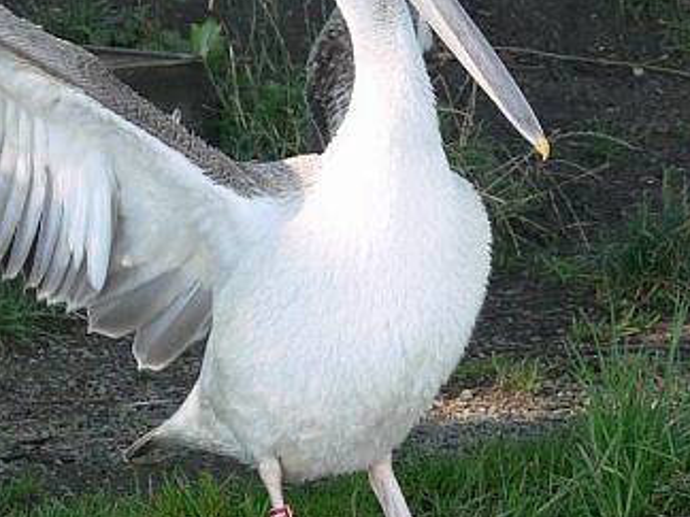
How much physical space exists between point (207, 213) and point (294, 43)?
535 centimetres

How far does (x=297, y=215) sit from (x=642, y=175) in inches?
201

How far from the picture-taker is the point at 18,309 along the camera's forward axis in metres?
11.9

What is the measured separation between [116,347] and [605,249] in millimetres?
1311

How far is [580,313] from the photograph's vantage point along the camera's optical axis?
11.9 m

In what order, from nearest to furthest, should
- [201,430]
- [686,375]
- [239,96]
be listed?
[201,430], [686,375], [239,96]

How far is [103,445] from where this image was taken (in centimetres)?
1030

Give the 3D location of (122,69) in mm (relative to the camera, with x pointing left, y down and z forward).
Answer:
(581, -494, 12771)

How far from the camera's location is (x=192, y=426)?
8954 mm

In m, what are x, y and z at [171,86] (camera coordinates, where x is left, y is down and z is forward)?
(0.46, -0.46, 13.07)

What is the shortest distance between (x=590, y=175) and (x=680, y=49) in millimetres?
1571

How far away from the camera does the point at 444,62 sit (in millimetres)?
14172

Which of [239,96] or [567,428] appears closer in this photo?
[567,428]

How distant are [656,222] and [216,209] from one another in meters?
3.54

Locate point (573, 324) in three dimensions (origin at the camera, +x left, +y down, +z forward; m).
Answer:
(-0.55, 0.16, 11.70)

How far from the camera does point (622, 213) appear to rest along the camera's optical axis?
13098 mm

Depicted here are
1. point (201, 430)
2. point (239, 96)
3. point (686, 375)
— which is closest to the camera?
point (201, 430)

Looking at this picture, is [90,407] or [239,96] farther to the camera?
[239,96]

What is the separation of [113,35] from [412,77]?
5375 mm

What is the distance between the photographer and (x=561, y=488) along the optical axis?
8772 millimetres

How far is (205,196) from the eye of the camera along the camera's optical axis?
8757 millimetres

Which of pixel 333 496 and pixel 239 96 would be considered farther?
pixel 239 96

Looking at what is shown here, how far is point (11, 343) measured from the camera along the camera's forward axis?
38.7 ft
